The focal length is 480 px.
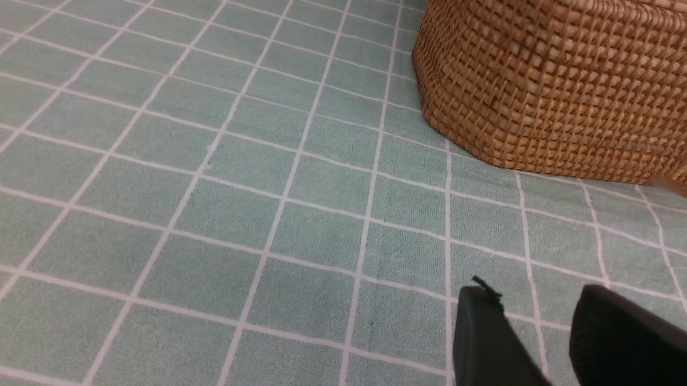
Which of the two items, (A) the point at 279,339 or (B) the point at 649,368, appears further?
(A) the point at 279,339

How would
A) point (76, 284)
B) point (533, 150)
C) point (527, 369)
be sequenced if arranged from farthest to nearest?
1. point (533, 150)
2. point (76, 284)
3. point (527, 369)

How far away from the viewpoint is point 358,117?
330 mm

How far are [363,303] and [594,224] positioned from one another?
17.0 centimetres

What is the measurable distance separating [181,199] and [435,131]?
179mm

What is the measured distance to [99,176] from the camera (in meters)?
0.246

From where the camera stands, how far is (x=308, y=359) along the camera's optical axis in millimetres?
202

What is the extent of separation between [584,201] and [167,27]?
316 millimetres

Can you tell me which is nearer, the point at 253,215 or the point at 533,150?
the point at 253,215

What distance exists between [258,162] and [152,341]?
11.8cm

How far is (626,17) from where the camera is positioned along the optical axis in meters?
0.257

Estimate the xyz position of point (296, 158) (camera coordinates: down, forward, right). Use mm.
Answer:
(-24, 288, -30)

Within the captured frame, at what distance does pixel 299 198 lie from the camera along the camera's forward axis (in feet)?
0.872

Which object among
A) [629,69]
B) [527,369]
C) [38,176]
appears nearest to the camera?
[527,369]

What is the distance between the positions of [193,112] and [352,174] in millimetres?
105

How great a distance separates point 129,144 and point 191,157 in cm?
3.4

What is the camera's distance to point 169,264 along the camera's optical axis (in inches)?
8.65

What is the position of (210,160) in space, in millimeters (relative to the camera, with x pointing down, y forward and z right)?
(-22, 271, -76)

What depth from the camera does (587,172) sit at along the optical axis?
13.07 inches

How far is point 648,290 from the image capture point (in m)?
0.275

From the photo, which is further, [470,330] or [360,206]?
[360,206]

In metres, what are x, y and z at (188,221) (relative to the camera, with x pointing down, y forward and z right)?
(0.011, 0.239, -0.078)

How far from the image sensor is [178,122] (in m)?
0.287
